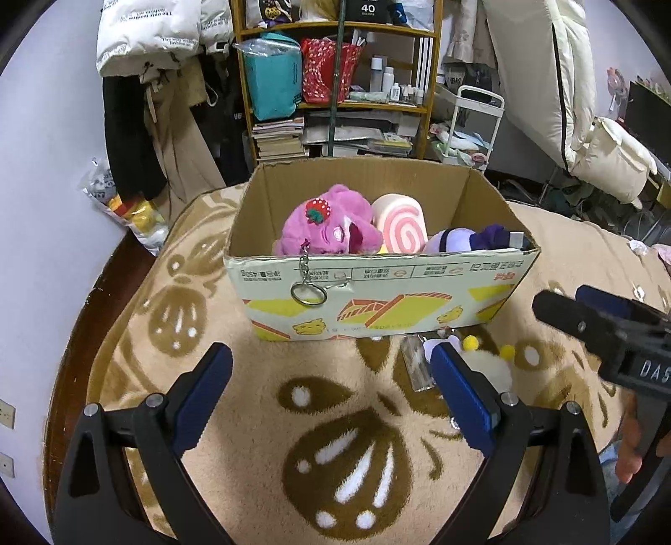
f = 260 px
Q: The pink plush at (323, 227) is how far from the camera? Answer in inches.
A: Depth: 6.2 inches.
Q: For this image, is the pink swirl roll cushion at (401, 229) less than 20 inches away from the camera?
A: yes
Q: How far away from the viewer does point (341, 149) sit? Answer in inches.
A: I'd say 36.9 inches.
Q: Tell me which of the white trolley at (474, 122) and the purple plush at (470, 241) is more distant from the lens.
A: The white trolley.
